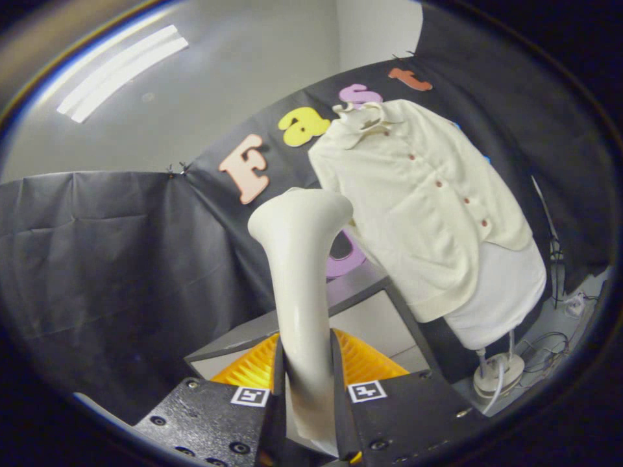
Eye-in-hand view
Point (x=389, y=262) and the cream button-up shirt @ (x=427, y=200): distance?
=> About 0.181 m, straight-line.
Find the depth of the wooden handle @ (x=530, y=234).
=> I'd need a view that shows the wooden handle, and this one doesn't.
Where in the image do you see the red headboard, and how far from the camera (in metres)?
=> The camera can't see the red headboard from here.
